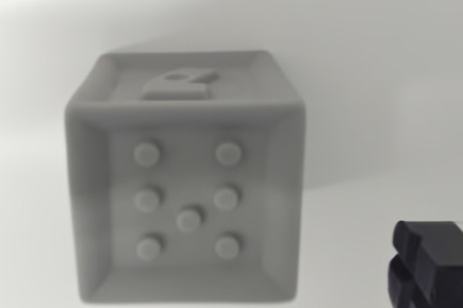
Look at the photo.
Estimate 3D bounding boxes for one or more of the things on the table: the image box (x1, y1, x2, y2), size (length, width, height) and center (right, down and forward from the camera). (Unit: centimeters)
1. gray cube: [66, 51, 305, 303]; [5.3, 5.3, 5.3]; [-1.2, 0.2, 15.2] cm

